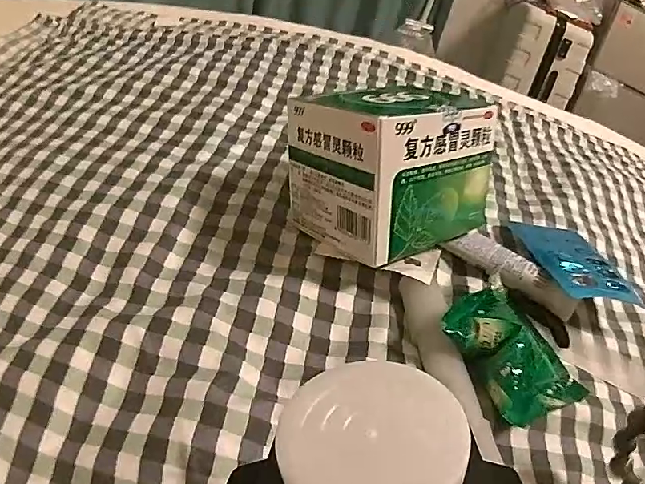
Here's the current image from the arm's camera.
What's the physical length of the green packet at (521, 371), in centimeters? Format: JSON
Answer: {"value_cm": 7.0}
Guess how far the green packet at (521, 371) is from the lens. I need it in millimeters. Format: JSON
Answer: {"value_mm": 217}
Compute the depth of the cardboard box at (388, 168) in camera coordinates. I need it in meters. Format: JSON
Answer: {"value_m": 0.220}
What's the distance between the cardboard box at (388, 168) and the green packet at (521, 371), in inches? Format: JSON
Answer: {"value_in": 4.4}
